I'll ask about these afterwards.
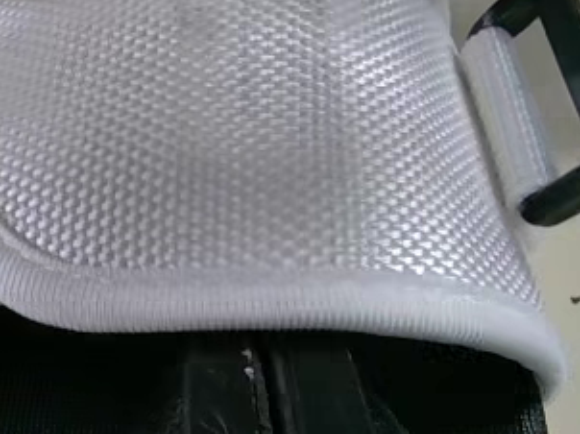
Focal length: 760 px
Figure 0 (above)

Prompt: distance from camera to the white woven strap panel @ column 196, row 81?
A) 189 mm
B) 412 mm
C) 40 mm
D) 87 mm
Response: D)

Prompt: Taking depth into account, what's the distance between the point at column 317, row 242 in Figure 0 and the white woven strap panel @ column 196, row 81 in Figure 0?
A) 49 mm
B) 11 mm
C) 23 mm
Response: C)

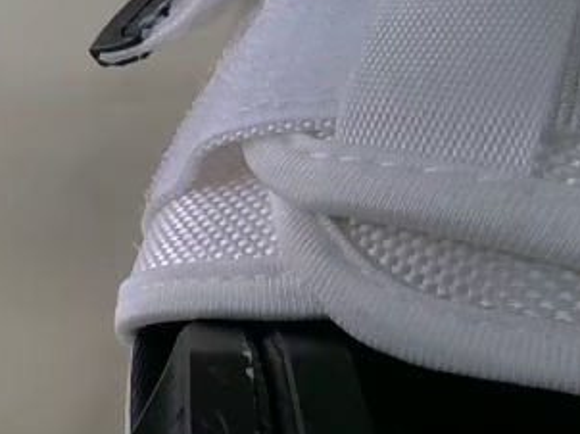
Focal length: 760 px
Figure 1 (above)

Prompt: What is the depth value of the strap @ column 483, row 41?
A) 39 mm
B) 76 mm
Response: B)

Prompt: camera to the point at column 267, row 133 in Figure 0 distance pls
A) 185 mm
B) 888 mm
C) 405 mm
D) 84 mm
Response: D)

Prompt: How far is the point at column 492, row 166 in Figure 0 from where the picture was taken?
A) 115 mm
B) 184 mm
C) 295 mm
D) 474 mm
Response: A)

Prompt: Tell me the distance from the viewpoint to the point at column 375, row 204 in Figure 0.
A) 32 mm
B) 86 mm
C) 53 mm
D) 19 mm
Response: B)

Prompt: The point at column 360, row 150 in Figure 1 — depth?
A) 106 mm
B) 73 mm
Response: B)

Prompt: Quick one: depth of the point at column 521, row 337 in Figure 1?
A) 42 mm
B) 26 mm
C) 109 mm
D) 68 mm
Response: D)

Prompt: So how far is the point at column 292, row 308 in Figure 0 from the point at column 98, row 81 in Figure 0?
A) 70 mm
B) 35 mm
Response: B)

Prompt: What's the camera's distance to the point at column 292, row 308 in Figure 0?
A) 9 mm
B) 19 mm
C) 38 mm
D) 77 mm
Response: D)

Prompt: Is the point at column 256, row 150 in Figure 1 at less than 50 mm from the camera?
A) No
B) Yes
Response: A)

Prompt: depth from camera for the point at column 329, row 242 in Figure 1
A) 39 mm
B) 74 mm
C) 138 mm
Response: B)

